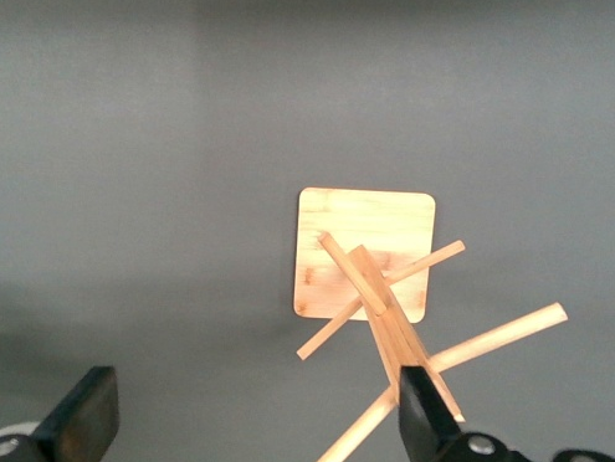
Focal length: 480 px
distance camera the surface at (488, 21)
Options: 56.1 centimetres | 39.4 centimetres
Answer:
56.1 centimetres
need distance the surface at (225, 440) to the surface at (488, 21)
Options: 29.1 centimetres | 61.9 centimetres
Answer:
61.9 centimetres
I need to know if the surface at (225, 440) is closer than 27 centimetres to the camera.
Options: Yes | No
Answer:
No
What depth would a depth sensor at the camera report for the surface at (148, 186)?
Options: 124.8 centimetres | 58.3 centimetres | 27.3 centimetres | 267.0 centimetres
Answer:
58.3 centimetres
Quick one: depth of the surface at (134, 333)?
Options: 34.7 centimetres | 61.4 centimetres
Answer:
61.4 centimetres
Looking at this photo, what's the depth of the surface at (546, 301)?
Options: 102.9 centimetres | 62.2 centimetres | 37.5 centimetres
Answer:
62.2 centimetres
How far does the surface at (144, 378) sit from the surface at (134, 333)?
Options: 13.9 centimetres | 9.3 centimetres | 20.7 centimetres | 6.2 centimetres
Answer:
6.2 centimetres
